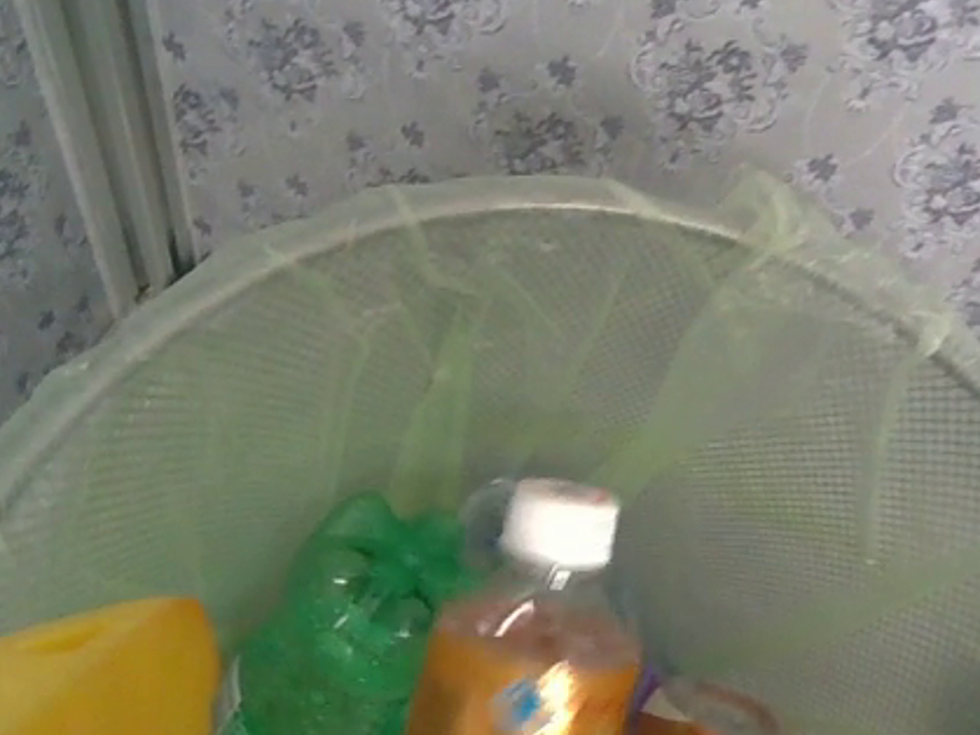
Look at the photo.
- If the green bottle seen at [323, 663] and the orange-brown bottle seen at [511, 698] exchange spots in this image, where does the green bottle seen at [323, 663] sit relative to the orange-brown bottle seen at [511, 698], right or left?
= right
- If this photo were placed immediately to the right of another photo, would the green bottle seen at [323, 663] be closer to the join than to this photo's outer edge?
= yes
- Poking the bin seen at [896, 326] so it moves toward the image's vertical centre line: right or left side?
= right
